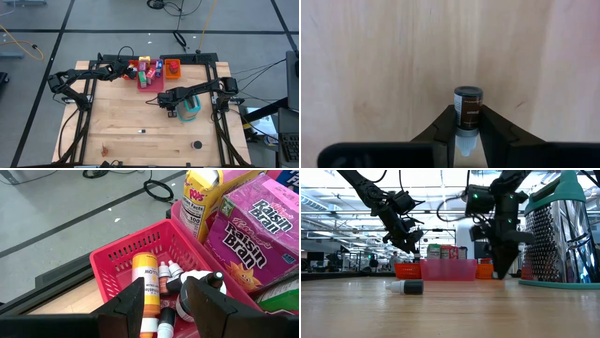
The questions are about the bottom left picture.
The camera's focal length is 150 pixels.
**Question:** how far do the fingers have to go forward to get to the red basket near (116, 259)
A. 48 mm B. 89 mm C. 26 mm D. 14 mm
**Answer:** B

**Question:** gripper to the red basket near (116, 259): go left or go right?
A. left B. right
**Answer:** A

